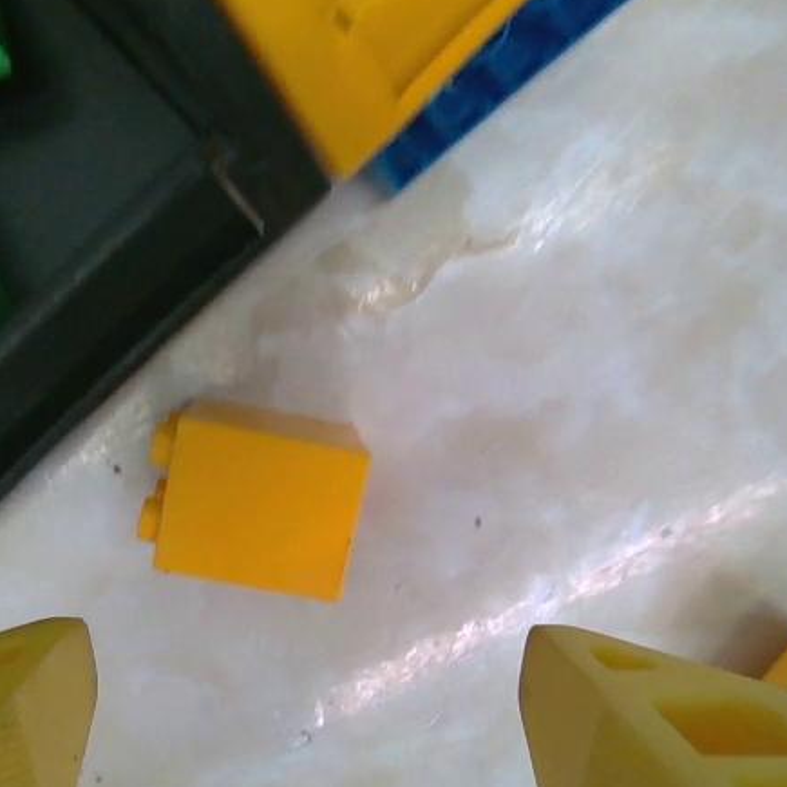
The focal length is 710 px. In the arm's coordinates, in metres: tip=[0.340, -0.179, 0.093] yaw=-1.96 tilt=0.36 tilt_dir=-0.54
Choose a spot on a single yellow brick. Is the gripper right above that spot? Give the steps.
Single yellow brick: at (263, 498)
Going straight down, the gripper lands at: (294, 548)
Error right in the picture ≈ -0.006 m
Error up in the picture ≈ 0.009 m
Picture right, in the arm's axes = (cos(yaw), sin(yaw)) = (cos(-1.96), sin(-1.96)) = (-0.379, -0.925)
Picture up, in the arm's axes = (-sin(yaw), cos(yaw)) = (0.925, -0.379)
Move = error right · picture right + error up · picture up = -0.006 · (-0.379, -0.925) + 0.009 · (0.925, -0.379) = (0.011, 0.002) m
Goal = tip + move = (0.340, -0.179) + (0.011, 0.002) = (0.351, -0.177) m
Distance to move = √(0.011² + 0.002²) = 0.011 m
Lined up (within 0.02 m)? 0.011 < 0.02, so yes
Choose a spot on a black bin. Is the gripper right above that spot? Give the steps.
Black bin: at (82, 176)
Going straight down, the gripper lands at: (294, 548)
Error right in the picture ≈ -0.048 m
Error up in the picture ≈ 0.077 m
Picture right, in the arm's axes = (cos(yaw), sin(yaw)) = (cos(-1.96), sin(-1.96)) = (-0.379, -0.925)
Picture up, in the arm's axes = (-sin(yaw), cos(yaw)) = (0.925, -0.379)
Move = error right · picture right + error up · picture up = -0.048 · (-0.379, -0.925) + 0.077 · (0.925, -0.379) = (0.089, 0.015) m
Goal = tip + move = (0.340, -0.179) + (0.089, 0.015) = (0.429, -0.164) m
Distance to move = √(0.089² + 0.015²) = 0.090 m
Lined up (within 0.02 m)? 0.090 ≥ 0.02, so no
